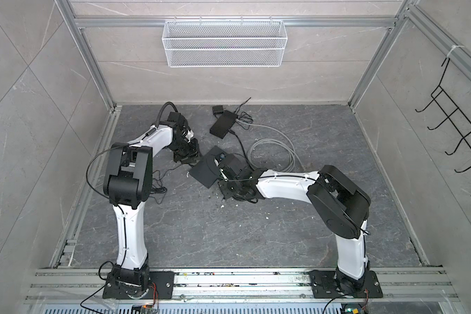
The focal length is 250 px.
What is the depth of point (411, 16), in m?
0.873
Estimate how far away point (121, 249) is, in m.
0.624
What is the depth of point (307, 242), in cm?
83.4
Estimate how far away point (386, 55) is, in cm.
103.5
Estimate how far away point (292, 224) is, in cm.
87.1
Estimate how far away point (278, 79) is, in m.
1.167
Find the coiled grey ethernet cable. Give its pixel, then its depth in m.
(292, 151), 1.044 m
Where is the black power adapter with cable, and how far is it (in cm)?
(217, 110), 120.0 cm
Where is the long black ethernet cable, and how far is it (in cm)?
(229, 130), 112.2 cm
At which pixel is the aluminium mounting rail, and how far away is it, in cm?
(47, 285), 75.7 cm
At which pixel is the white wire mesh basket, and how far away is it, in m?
(183, 48), 0.959 m
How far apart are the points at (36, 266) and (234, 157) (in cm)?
69.3
